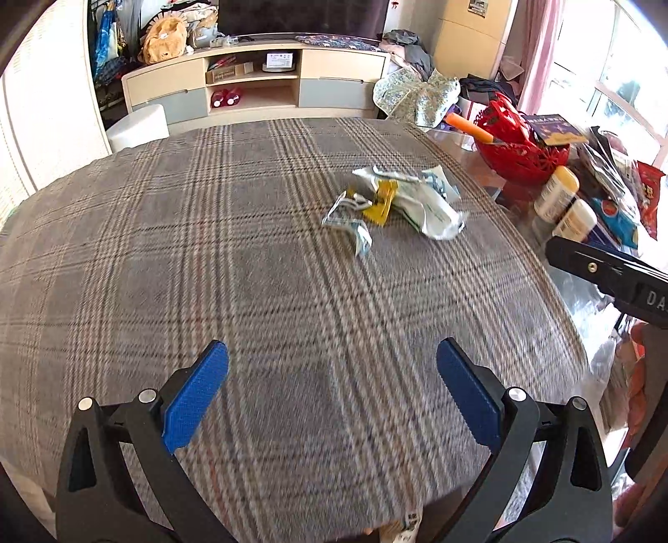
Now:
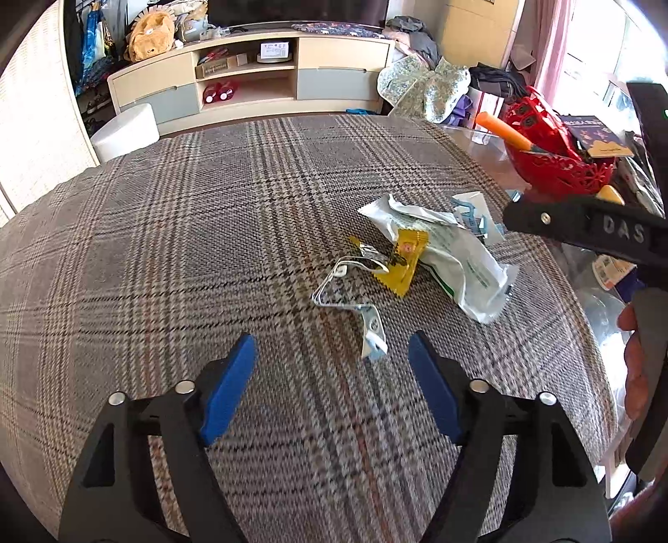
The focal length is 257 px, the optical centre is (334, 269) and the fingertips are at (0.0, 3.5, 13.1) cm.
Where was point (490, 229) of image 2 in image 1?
[448, 190]
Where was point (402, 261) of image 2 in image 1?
[381, 201]
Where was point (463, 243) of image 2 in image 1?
[424, 193]
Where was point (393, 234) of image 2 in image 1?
[375, 186]
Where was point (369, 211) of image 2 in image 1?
[359, 173]
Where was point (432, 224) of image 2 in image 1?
[402, 181]
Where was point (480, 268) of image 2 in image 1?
[437, 209]
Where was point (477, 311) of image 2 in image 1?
[435, 235]
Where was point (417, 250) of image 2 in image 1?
[390, 193]
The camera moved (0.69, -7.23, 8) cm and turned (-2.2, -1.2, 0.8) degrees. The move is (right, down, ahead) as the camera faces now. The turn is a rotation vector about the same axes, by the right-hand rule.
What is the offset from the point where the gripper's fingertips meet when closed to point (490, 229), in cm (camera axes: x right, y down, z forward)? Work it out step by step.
Same point in image 1: (448, 190)
Lens distortion: too large to triangulate
Depth by eye ~ 18.9 cm
Right of the camera ~ 13.3 cm
Down from the camera ~ -3.3 cm
From the fingertips = (right, down, depth) - fingertips = (13.3, -3.3, 18.9) - (0.0, 3.5, 13.1) = (13.3, -6.8, 5.8) cm
Would the fingertips close on that exact spot? no
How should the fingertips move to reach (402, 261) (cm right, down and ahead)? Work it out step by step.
Same point in image 1: (381, 201)
Lens distortion: small
Corrected for the turn = (381, 201) rotated by (2.2, 1.2, -0.8) degrees = (386, 189)
Parallax in y = 189 - 261 = -72 px
Pixels from centre = 189 - 269 = -80 px
Depth = (focal length * move down - pixels from centre * move ahead) / parallax = (257 * (-7.23) - (-80) * 8) / (-72) = (-1858.11 - (-640)) / (-72) = -1218.11 / (-72) = 16.9 cm
Right of the camera = (x - centre x) * depth / focal length = (402 - 334) * 16.9 / 257 = 4.5 cm
Down from the camera = (y - centre y) * depth / focal length = (261 - 269) * 16.9 / 257 = -0.5 cm
From the fingertips = (right, down, depth) - fingertips = (4.5, -0.5, 16.9) - (0.0, 3.5, 13.1) = (4.5, -4.0, 3.8) cm
Would the fingertips close on that exact spot? no
